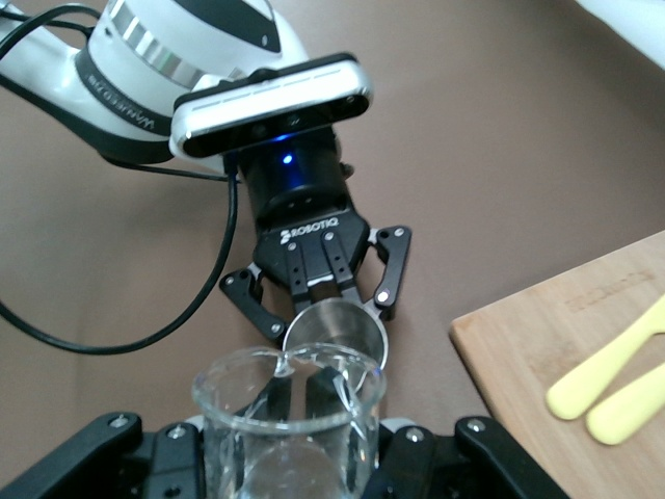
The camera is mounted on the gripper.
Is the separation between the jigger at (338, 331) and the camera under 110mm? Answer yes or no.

No

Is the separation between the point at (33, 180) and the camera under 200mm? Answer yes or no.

No

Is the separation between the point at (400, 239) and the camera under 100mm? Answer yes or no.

No

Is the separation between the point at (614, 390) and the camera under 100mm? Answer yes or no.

No

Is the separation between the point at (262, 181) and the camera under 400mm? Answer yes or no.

Yes

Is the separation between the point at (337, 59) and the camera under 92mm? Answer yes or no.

No

